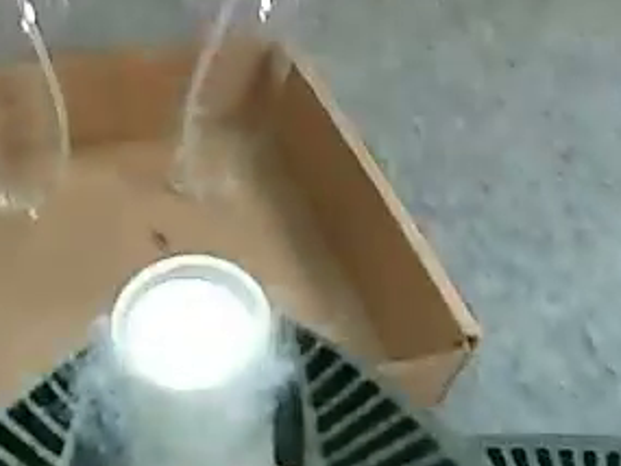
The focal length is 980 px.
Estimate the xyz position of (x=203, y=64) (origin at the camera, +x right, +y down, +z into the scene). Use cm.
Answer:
(-4.5, -7.2, 41.7)

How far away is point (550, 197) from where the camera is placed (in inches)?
18.78

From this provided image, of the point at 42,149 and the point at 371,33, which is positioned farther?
the point at 371,33

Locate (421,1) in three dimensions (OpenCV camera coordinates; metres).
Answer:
(0.062, -0.130, 0.562)

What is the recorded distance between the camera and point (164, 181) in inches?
16.91

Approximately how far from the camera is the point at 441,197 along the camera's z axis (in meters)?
0.47

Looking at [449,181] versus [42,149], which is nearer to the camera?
[42,149]

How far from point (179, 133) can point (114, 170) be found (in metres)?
0.03

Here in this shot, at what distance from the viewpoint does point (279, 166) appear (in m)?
0.45

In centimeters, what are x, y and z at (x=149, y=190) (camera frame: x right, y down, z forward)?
(-7.0, -1.9, 42.4)

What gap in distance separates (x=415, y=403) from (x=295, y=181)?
0.33 metres

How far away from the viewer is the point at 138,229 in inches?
16.06

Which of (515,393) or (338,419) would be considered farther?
(515,393)

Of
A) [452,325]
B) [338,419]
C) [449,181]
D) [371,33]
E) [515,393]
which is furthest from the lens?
[371,33]

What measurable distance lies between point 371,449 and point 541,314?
330 millimetres

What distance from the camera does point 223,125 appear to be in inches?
17.16

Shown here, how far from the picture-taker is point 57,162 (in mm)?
412

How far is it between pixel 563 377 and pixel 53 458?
325mm

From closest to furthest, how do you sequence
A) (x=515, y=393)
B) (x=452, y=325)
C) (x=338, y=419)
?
(x=338, y=419)
(x=452, y=325)
(x=515, y=393)

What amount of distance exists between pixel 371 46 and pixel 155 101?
0.469 feet

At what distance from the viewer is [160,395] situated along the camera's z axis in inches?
4.66

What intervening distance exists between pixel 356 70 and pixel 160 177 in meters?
0.14

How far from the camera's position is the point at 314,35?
52.7cm
